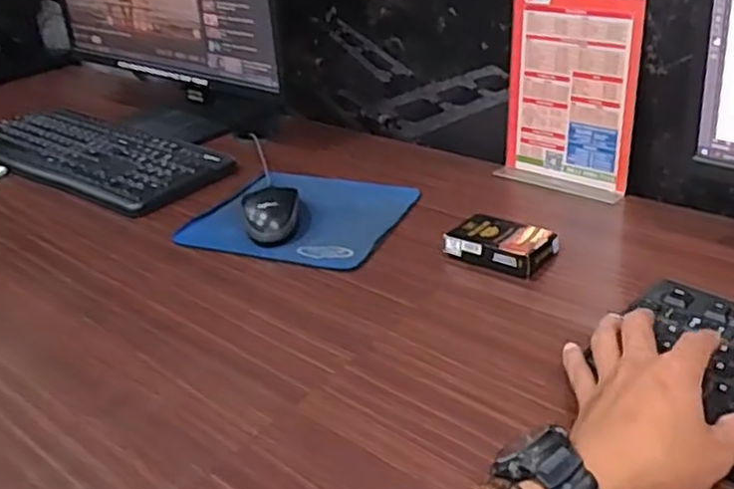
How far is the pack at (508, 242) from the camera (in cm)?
66.5
